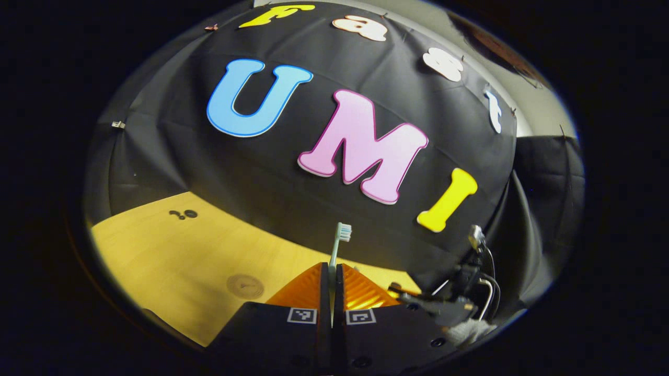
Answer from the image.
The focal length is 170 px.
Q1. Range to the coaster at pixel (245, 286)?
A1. 30cm from the camera.

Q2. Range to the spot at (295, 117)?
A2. 43cm from the camera.

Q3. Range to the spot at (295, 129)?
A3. 44cm from the camera.

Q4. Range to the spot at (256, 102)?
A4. 39cm from the camera.

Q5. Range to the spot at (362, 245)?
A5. 62cm from the camera.

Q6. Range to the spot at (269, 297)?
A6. 31cm from the camera.

